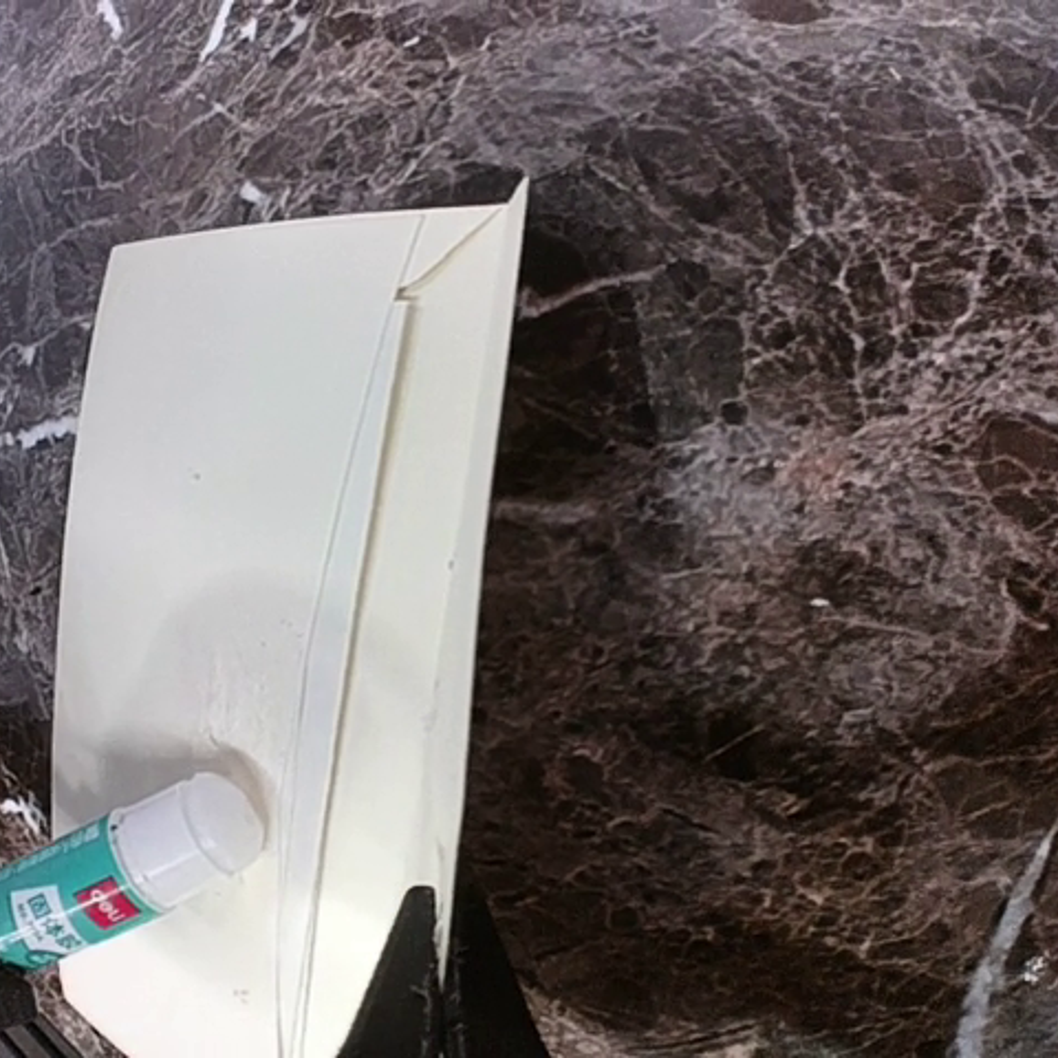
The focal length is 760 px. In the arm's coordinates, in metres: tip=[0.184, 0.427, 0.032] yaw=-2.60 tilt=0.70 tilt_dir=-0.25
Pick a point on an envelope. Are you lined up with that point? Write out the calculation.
Envelope: at (296, 380)
Where the gripper would land if it went straight down: (512, 859)
Gap right in the picture ≈ -0.042 m
Gap up in the picture ≈ 0.080 m
Picture right, in the arm's axes = (cos(yaw), sin(yaw)) = (cos(-2.60), sin(-2.60)) = (-0.857, -0.516)
Picture up, in the arm's axes = (-sin(yaw), cos(yaw)) = (0.516, -0.857)
Move = gap right × picture right + gap up × picture up = -0.042 × (-0.857, -0.516) + 0.080 × (0.516, -0.857) = (0.077, -0.047) m
Target = tip + move = (0.184, 0.427) + (0.077, -0.047) = (0.261, 0.380) m
Distance to move = √(0.077² + (-0.047)²) = 0.090 m
Lined up (within 0.02 m)? 0.090 ≥ 0.02, so no
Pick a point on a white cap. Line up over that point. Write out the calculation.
White cap: at (199, 832)
Where the gripper would land if it went straight down: (512, 859)
Gap right in the picture ≈ -0.055 m
Gap up in the picture ≈ -0.003 m
Picture right, in the arm's axes = (cos(yaw), sin(yaw)) = (cos(-2.60), sin(-2.60)) = (-0.857, -0.516)
Picture up, in the arm's axes = (-sin(yaw), cos(yaw)) = (0.516, -0.857)
Move = gap right × picture right + gap up × picture up = -0.055 × (-0.857, -0.516) + (-0.003) × (0.516, -0.857) = (0.046, 0.031) m
Target = tip + move = (0.184, 0.427) + (0.046, 0.031) = (0.230, 0.458) m
Distance to move = √(0.046² + 0.031²) = 0.055 m
Lined up already (within 0.02 m)? 0.055 ≥ 0.02, so no
